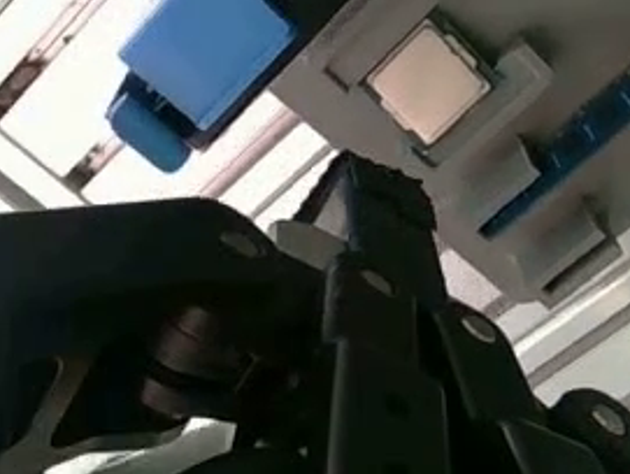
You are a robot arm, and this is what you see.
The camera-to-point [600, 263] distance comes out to 13.3 in.
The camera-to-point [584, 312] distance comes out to 15.2 in.
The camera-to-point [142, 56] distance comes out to 6.6 in.
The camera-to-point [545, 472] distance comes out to 3.7 in.
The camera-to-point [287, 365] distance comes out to 4.5 in.
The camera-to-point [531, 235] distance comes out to 13.9 in.
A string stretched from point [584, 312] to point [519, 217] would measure 3.2 in.
